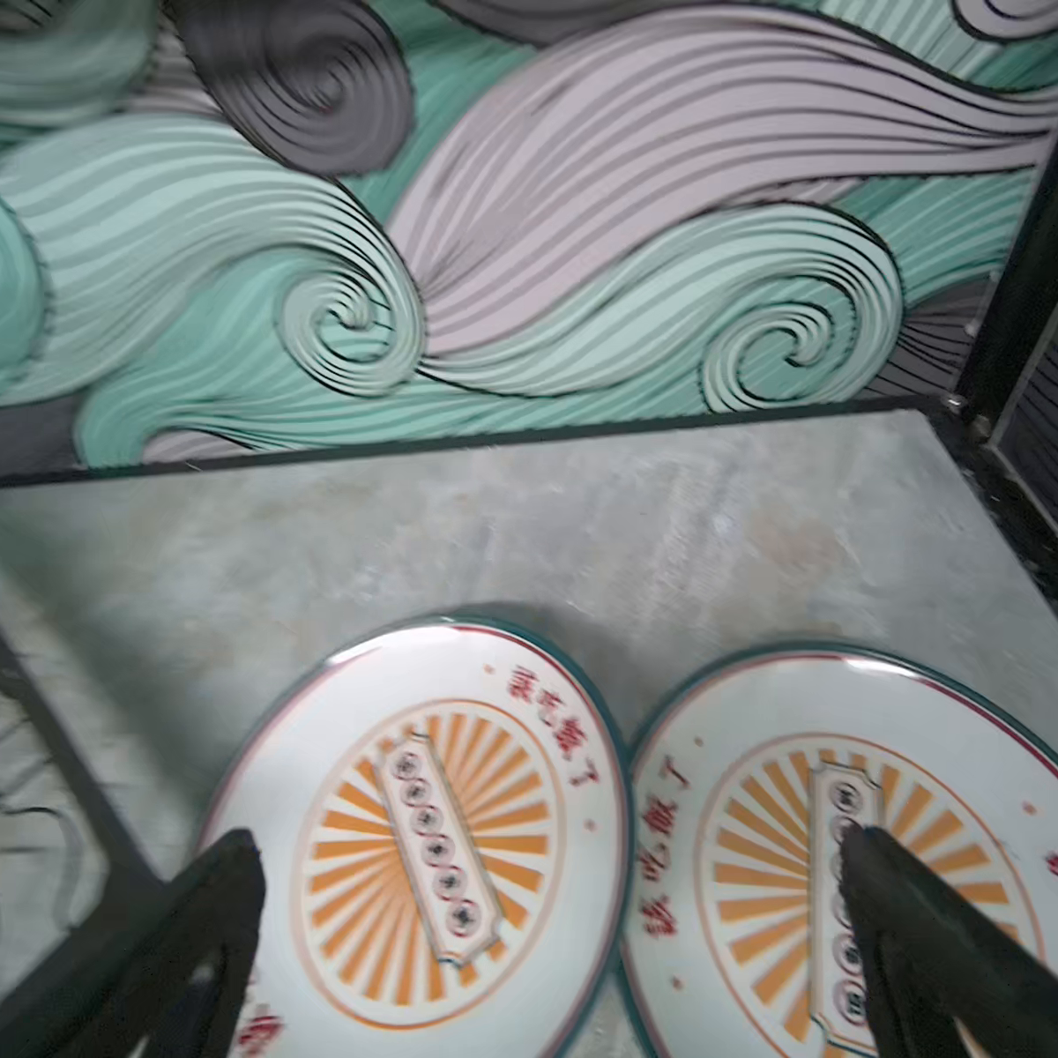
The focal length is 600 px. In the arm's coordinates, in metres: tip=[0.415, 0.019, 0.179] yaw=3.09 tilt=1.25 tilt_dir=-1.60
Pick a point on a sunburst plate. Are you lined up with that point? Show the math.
Sunburst plate: at (418, 851)
Spot straight below the gripper: (577, 1025)
Gap right in the image ≈ -0.069 m
Gap up in the image ≈ 0.061 m
Image right, in the arm's axes = (cos(yaw), sin(yaw)) = (cos(3.09), sin(3.09)) = (-0.999, 0.052)
Image up, in the arm's axes = (-sin(yaw), cos(yaw)) = (-0.052, -0.999)
Move = gap right × image right + gap up × image up = -0.069 × (-0.999, 0.052) + 0.061 × (-0.052, -0.999) = (0.066, -0.065) m
Goal = tip + move = (0.415, 0.019) + (0.066, -0.065) = (0.481, -0.046) m
Distance to move = √(0.066² + (-0.065)²) = 0.093 m
Lined up (within 0.02 m)? 0.093 ≥ 0.02, so no
